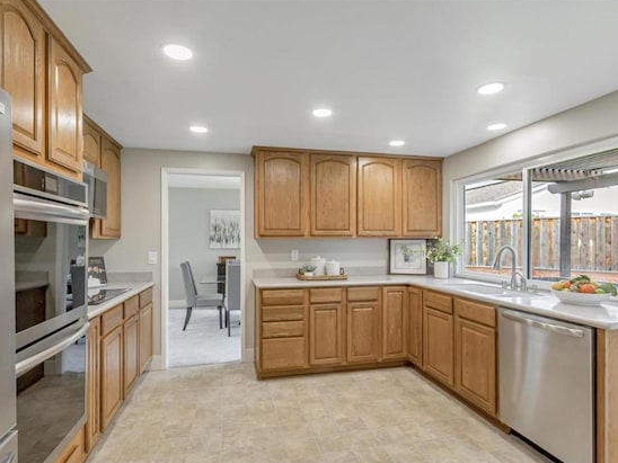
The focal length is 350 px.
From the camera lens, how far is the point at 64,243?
61.2 inches

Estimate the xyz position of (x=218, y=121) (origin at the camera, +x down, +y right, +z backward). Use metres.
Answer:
(-0.91, -0.75, -2.87)

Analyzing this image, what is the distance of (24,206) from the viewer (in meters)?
1.22

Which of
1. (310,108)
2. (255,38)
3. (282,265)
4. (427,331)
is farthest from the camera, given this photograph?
(282,265)

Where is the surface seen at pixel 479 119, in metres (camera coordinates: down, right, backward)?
(-0.91, 1.39, -2.87)

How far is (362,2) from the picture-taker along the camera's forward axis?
1.45 meters

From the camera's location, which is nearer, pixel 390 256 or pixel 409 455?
pixel 409 455

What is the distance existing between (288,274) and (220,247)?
11.2 ft

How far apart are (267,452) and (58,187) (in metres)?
1.93

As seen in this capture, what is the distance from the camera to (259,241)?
394 centimetres

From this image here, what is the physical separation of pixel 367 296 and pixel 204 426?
1.86 m

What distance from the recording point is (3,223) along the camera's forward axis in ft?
3.37

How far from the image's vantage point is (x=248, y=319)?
12.7 ft

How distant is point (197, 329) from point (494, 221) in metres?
4.27

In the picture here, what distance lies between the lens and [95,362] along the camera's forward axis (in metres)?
2.12

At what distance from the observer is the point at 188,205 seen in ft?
22.7

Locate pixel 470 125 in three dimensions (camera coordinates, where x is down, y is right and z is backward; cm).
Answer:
(-91, 138, -301)

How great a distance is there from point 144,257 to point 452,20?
3393 mm

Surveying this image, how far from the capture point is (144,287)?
331 centimetres

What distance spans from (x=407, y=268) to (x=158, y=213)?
2922 mm

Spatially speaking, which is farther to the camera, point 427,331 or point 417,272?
point 417,272

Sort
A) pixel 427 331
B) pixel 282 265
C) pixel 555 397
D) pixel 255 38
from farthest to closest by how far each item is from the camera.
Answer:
pixel 282 265, pixel 427 331, pixel 555 397, pixel 255 38
